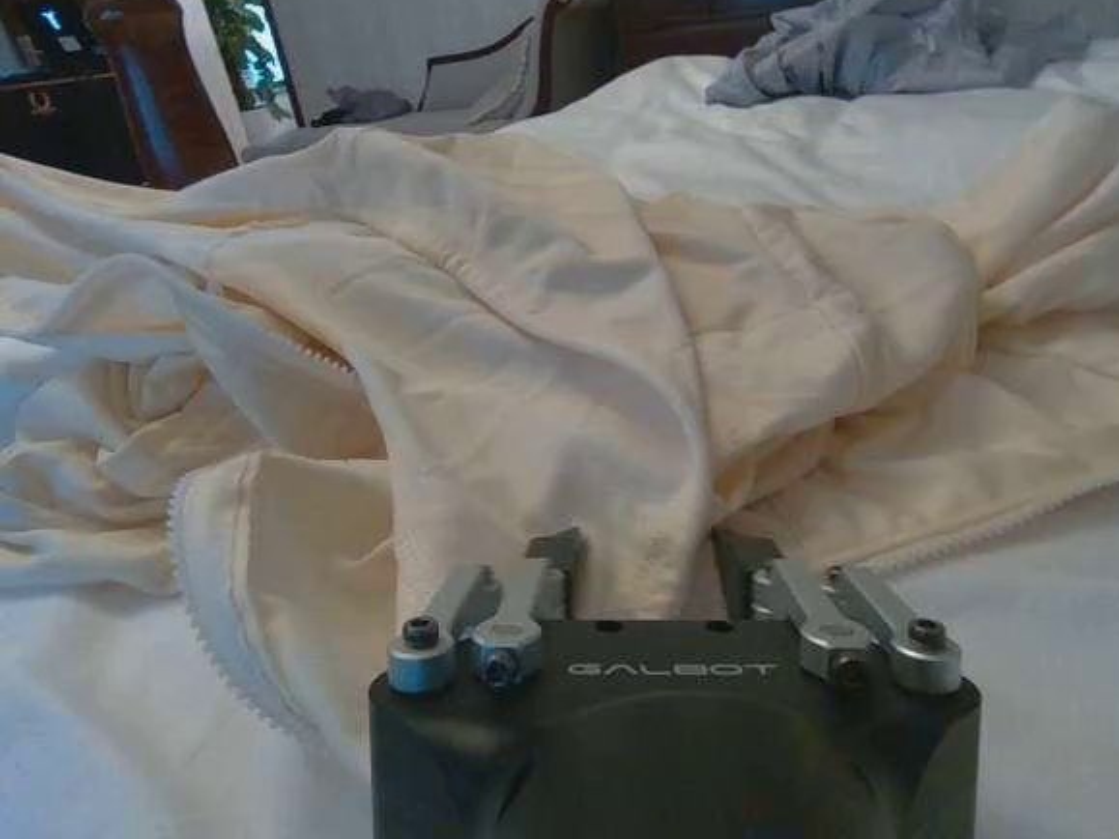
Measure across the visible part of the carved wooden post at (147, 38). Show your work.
Real span ≈ 7.9 cm
Endpoints: (109, 53), (183, 25)
Span in the image = √((183 − 109)² + (53 − 25)²) = 79 px
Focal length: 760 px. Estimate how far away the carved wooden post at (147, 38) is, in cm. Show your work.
Depth = focal length × real span / span in the image = 760 × 7.9 / 79 = 76.0 cm
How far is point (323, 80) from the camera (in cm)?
419.1
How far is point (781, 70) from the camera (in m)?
1.01
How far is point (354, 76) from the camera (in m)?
4.12
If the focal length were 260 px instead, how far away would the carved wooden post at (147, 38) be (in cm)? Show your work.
Depth = focal length × real span / span in the image = 260 × 7.9 / 79 = 26.0 cm
